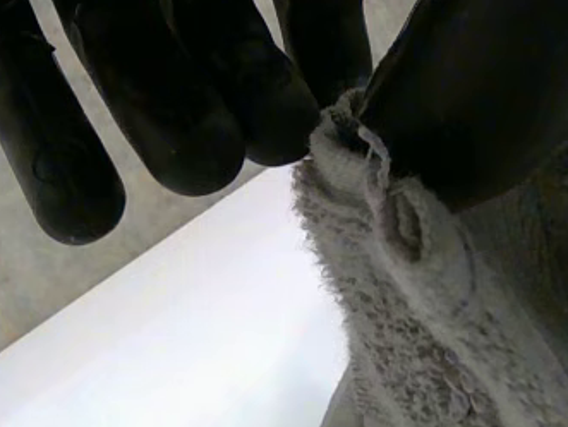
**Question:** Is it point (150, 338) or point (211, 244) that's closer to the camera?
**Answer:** point (150, 338)

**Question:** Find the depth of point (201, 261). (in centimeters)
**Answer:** 59.5

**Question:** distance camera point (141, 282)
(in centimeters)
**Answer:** 61.9

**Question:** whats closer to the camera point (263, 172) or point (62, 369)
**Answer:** point (62, 369)

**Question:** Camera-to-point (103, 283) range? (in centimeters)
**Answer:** 66.1

